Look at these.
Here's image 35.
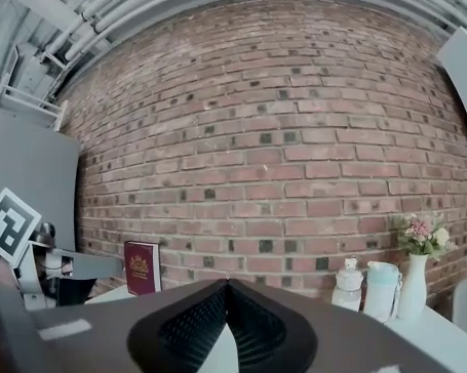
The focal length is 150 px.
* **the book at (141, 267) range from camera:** 478 mm.
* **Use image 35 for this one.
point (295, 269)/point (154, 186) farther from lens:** Point (154, 186).
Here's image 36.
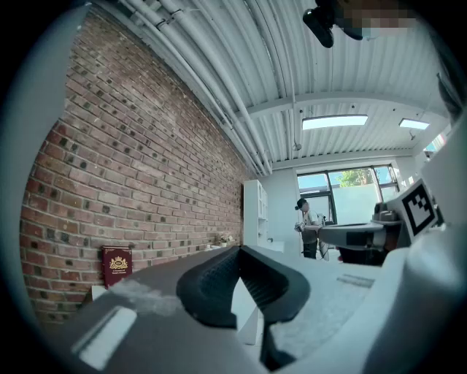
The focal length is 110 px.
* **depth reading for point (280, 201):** 2714 mm.
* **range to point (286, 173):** 2887 mm.
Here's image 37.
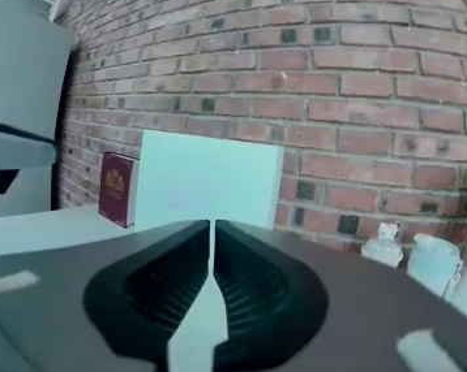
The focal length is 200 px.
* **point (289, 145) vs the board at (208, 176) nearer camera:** The board at (208, 176).
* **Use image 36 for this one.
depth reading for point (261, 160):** 2465 mm.
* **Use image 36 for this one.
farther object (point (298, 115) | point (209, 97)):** Point (298, 115).
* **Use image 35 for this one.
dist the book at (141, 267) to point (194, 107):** 657 mm.
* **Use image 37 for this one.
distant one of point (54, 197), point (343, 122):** Point (54, 197).
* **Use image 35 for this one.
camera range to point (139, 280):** 471 mm.
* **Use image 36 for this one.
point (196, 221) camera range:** 941 mm.
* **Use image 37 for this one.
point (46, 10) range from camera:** 670 mm.
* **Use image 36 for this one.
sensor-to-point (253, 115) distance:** 1499 mm.
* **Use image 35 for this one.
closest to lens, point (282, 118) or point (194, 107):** Point (282, 118).
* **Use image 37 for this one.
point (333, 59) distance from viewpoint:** 342 mm.
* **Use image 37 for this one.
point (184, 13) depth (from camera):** 434 mm.
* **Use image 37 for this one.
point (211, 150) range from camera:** 273 mm.
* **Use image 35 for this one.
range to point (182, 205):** 534 mm.
